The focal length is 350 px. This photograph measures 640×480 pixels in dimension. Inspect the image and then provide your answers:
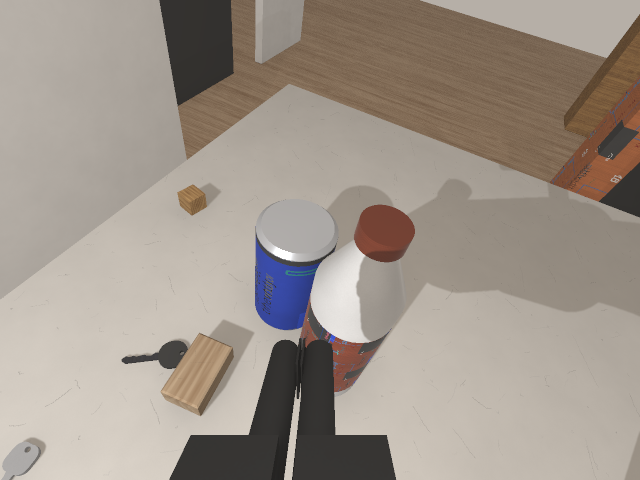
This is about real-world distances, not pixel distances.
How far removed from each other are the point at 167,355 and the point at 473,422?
282 millimetres

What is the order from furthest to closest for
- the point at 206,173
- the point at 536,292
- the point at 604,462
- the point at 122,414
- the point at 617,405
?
the point at 206,173, the point at 536,292, the point at 617,405, the point at 604,462, the point at 122,414

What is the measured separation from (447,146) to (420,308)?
35.0cm

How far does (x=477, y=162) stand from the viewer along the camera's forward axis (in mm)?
593

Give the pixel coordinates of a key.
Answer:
(163, 356)

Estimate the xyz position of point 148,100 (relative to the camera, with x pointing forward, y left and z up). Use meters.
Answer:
(0.772, 0.381, 0.310)

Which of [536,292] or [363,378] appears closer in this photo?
[363,378]

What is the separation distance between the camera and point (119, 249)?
377 millimetres

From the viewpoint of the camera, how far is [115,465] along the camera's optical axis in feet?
0.84

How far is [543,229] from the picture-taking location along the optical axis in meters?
0.50

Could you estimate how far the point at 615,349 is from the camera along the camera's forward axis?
1.274 feet

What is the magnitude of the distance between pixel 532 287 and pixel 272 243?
0.35 m

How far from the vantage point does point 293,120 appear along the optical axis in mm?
593

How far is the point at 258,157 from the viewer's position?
51.4cm

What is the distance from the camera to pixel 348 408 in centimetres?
30.6

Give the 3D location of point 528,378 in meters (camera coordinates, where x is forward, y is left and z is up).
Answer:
(0.350, -0.210, -0.140)

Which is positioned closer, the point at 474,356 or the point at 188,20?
the point at 474,356

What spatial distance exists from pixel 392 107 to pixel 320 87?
46.4 cm

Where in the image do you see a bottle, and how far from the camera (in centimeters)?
(360, 292), 19.7 centimeters

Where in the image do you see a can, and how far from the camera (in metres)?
(290, 259), 0.254 metres

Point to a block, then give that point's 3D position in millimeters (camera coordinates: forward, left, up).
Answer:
[198, 374], at (282, 99, -109)
